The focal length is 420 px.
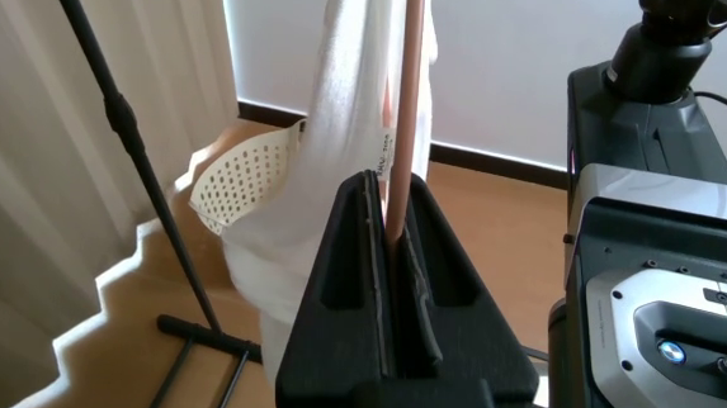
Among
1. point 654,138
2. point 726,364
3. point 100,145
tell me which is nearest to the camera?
point 726,364

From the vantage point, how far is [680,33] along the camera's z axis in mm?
428

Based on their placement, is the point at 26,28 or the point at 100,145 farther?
the point at 100,145

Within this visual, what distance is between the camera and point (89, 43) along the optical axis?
0.46 m

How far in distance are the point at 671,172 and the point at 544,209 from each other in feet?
3.61

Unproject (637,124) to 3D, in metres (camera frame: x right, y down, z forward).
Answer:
(0.315, -0.092, 0.473)

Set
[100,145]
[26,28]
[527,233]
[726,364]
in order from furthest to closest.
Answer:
[527,233] → [100,145] → [26,28] → [726,364]

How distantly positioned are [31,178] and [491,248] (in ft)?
4.19

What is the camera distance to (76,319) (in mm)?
1111

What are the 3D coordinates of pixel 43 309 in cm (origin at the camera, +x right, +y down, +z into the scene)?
(-81.3, 27.0, 99.6)

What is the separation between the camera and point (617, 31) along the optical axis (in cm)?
108.6

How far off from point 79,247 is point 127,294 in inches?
9.10

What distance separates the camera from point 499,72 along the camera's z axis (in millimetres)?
1249

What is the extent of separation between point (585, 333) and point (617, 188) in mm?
160

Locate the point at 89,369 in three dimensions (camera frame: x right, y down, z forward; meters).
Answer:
(-0.739, 0.447, 1.062)

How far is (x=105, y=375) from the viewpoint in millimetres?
1055

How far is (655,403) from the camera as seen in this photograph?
29.3 centimetres

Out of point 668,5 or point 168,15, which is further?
point 168,15

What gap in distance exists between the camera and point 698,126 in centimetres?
46.9

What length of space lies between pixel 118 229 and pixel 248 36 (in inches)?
28.24

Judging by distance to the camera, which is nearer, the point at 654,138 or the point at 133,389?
the point at 654,138

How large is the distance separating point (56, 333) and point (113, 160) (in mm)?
500

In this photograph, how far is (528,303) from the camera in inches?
48.91
